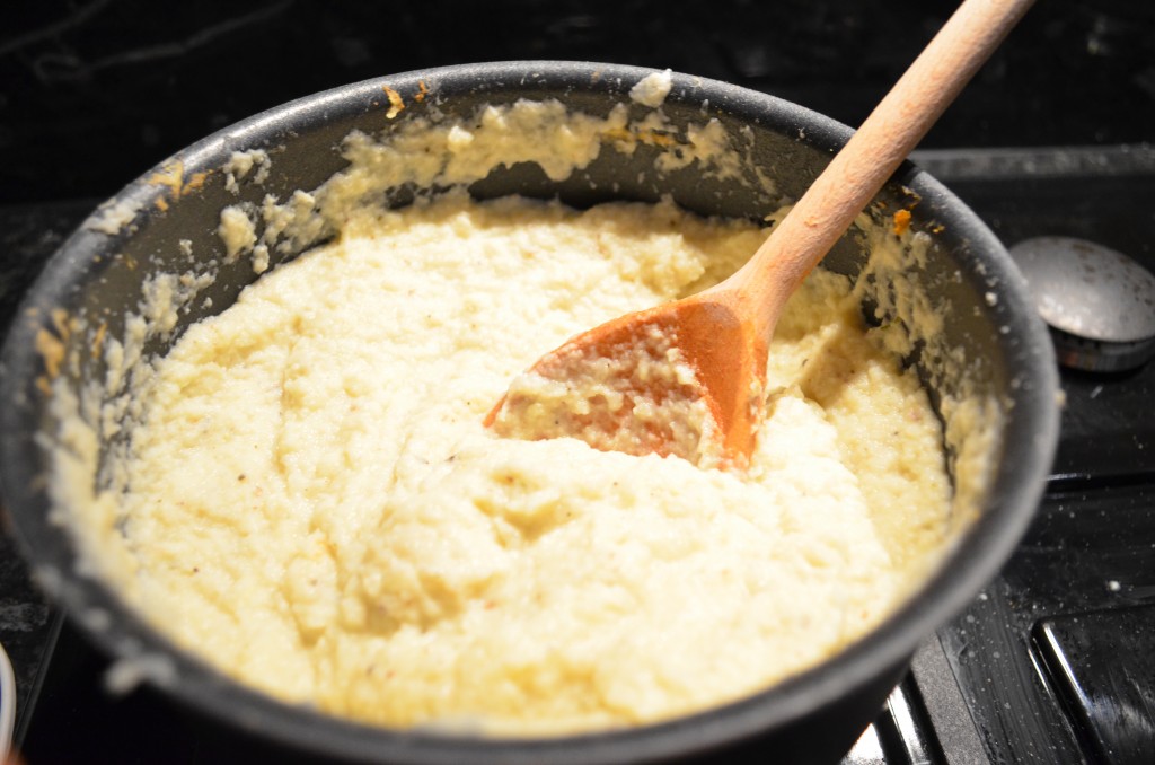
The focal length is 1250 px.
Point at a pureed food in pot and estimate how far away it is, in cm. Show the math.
Position in the image: (469, 526)
Edges: (60, 436), (981, 471)
Span in the image = √((981 − 60)² + (471 − 436)²) = 922 px
Actual span ≈ 20.5 cm
Distance from the camera = focal length × actual span ÷ span in the image = 1250 × 20.5 ÷ 922 = 27.8 cm
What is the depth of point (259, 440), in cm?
29.7
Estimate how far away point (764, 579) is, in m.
0.25
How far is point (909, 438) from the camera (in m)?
0.29
